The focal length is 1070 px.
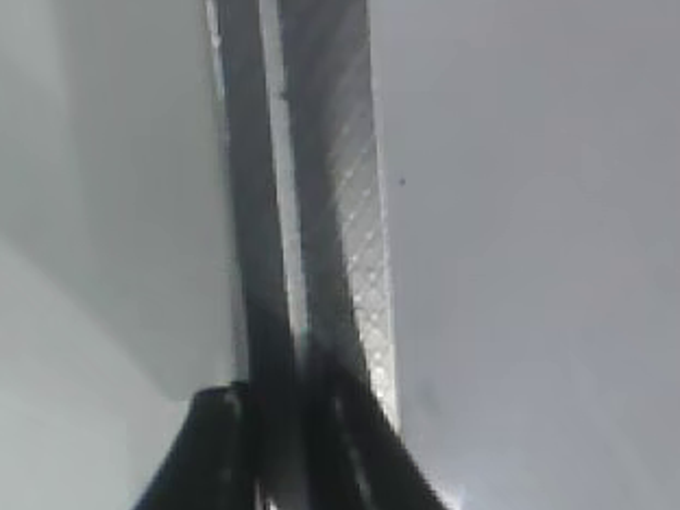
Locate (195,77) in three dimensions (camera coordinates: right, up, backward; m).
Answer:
(-0.015, 0.018, -0.110)

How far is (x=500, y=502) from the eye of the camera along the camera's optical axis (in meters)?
0.139

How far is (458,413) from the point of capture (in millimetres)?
132

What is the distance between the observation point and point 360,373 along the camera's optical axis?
125mm

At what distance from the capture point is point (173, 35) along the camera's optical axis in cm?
10.8

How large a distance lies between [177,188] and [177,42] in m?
0.016

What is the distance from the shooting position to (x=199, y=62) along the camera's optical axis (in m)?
0.109

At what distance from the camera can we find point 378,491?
0.094 metres

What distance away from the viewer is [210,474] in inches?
3.78

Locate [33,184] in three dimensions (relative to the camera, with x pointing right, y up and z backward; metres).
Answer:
(-0.033, 0.008, -0.113)

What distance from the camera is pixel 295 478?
12.6 cm

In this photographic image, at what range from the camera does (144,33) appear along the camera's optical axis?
4.23 inches

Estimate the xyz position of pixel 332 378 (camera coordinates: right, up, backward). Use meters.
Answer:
(-0.001, -0.013, -0.118)
